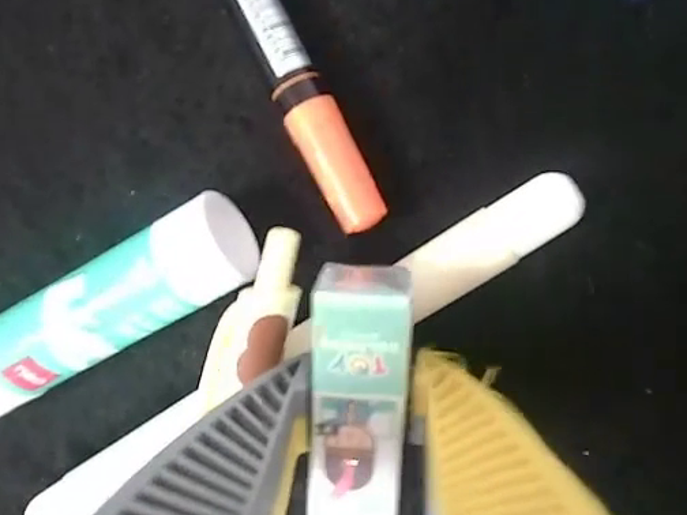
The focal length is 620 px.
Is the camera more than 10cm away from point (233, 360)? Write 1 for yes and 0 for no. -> 1
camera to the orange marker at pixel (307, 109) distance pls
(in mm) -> 129mm
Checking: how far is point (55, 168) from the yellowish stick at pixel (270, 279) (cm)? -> 6.3cm
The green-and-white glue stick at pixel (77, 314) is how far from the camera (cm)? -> 13.7cm
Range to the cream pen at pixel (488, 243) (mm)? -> 131mm
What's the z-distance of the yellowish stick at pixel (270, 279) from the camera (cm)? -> 13.9cm
